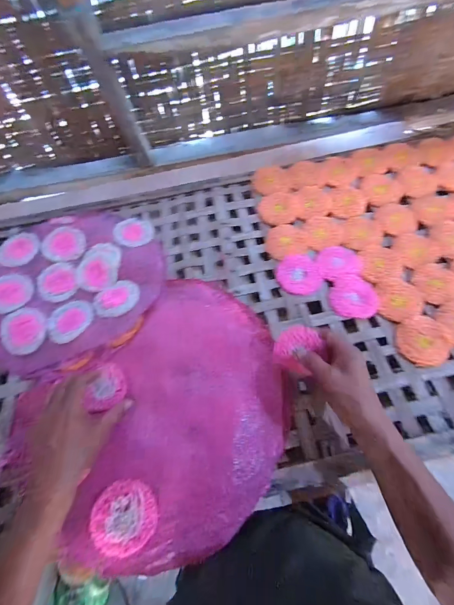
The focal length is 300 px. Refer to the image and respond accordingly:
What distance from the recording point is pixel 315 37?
27.62 inches

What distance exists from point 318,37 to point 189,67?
1.047ft

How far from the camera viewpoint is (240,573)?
0.390 m

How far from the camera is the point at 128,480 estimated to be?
40.0cm

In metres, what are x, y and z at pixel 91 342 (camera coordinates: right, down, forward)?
(-0.219, 0.065, 0.497)

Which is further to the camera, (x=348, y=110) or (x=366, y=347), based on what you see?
(x=348, y=110)

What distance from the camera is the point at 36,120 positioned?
0.787 meters

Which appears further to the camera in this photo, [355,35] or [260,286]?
[355,35]

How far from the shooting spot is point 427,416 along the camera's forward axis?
0.424 meters

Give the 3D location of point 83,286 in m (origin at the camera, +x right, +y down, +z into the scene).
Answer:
(-0.258, -0.030, 0.550)

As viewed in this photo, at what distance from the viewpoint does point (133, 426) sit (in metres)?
0.428

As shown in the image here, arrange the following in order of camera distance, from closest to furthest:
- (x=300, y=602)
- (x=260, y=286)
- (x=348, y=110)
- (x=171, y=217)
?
1. (x=300, y=602)
2. (x=260, y=286)
3. (x=171, y=217)
4. (x=348, y=110)

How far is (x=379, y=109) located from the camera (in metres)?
0.875

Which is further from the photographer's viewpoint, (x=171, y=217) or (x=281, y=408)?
(x=171, y=217)

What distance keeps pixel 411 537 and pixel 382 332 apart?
10.35 inches

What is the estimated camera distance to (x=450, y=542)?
308 millimetres

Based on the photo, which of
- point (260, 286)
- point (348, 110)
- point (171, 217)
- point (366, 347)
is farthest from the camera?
point (348, 110)

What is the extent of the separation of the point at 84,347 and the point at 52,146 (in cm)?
66.8

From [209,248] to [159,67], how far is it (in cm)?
52.2

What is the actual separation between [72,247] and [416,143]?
2.450 feet

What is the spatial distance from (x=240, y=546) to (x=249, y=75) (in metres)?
0.990

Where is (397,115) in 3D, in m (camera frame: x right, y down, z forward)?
(0.519, -0.568, 0.894)

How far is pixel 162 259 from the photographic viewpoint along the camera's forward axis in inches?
22.68
